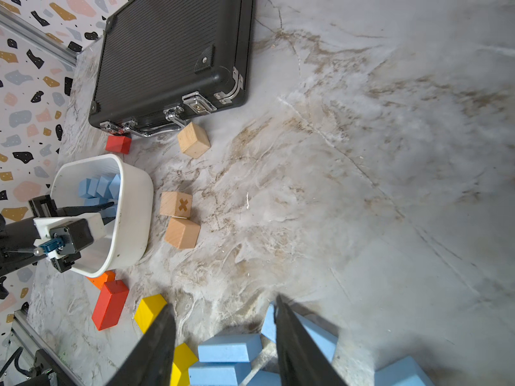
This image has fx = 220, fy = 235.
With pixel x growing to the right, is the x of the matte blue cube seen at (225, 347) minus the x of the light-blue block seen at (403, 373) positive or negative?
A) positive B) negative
B) negative
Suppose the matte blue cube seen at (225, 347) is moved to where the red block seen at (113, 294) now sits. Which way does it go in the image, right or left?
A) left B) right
A) left
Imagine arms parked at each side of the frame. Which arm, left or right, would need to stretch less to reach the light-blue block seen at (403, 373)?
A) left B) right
B) right
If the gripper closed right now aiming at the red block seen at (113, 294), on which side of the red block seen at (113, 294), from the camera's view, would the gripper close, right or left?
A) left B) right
B) right
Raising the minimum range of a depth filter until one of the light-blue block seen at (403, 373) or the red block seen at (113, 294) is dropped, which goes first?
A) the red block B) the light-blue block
B) the light-blue block
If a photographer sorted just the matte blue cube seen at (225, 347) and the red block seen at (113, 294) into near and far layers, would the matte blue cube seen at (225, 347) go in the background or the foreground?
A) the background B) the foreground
B) the foreground
